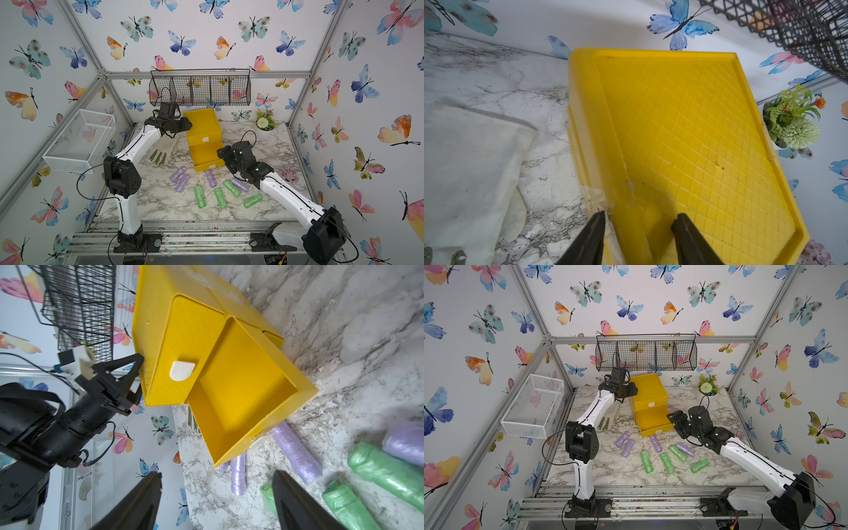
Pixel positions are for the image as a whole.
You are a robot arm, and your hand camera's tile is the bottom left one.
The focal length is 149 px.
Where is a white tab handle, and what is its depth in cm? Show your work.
Location: (182, 370)
Opposite edges: (170, 370), (191, 373)
Span in pixels = √((191 − 170)² + (373 − 370)²) = 21 px
Physical span ≈ 3.3 cm
Distance = focal length × physical span / span in pixels = 149 × 3.3 / 21 = 23.4 cm
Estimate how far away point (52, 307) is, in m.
0.380
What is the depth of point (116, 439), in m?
0.663
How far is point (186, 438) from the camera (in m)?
0.639
